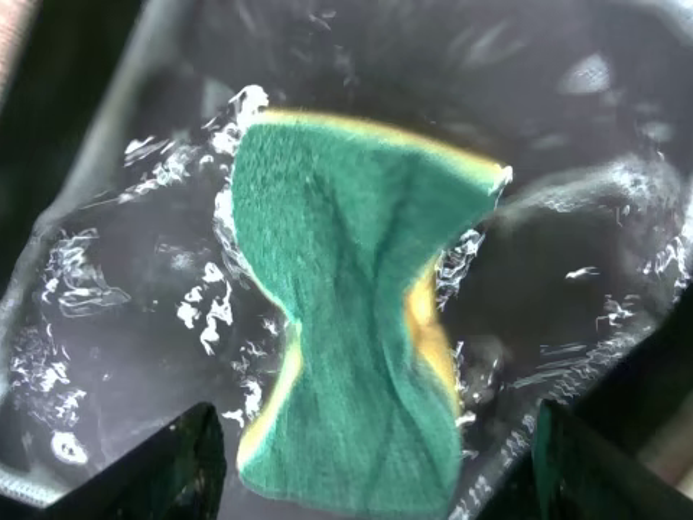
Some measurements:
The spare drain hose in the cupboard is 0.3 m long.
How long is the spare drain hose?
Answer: The spare drain hose is 0.3 m long.
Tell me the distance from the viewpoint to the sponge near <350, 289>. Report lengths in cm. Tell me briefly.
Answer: Relative to the camera, the sponge near <350, 289> sits at a depth of 12.0 cm.
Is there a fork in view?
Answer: No, there isn't.
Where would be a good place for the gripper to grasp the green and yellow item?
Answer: Pinch it gently at its waist.
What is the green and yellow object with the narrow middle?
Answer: It is a cleaning sponge.
